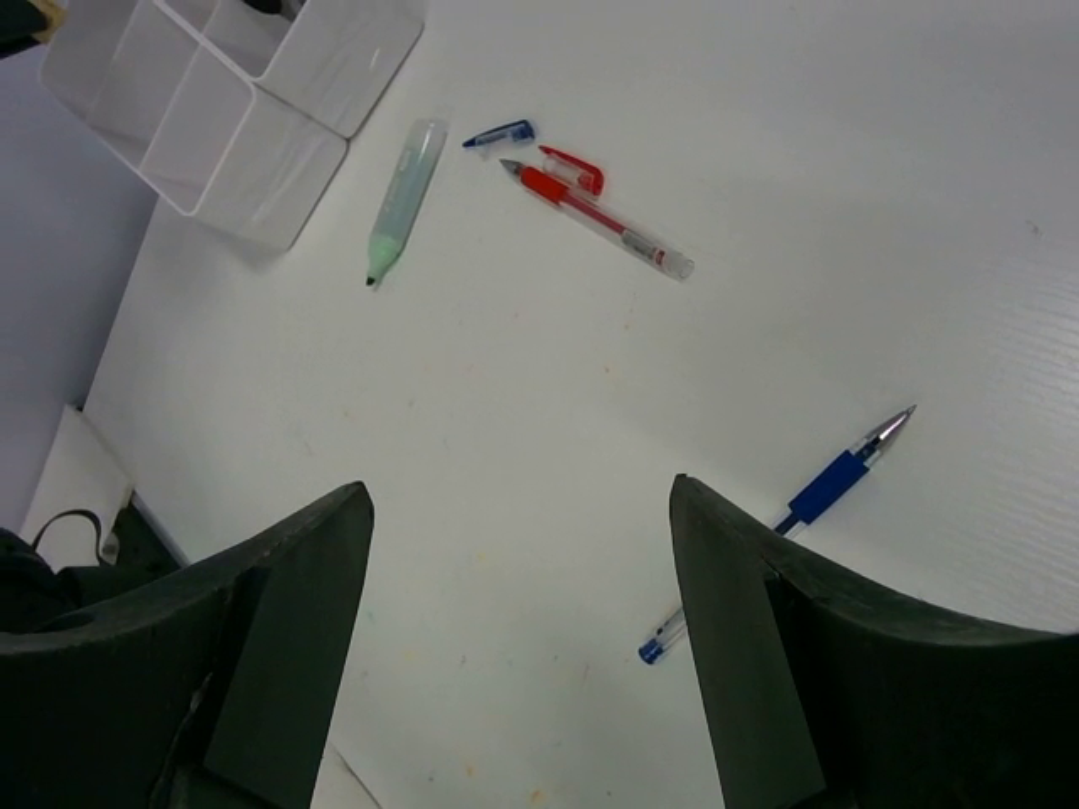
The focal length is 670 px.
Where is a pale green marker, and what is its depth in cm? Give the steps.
Position in the image: (425, 142)
Edge pixels: (371, 284), (433, 121)
Apparent span = sqrt((433 - 371)^2 + (284 - 121)^2) = 174 px
Actual span ≈ 10.3 cm
Distance = focal length * actual span / apparent span = 670 * 10.3 / 174 = 39.7 cm
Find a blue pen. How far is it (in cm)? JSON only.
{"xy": [852, 464], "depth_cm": 23.0}
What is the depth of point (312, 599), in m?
0.112
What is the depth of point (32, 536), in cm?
65.3
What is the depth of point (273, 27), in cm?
41.0
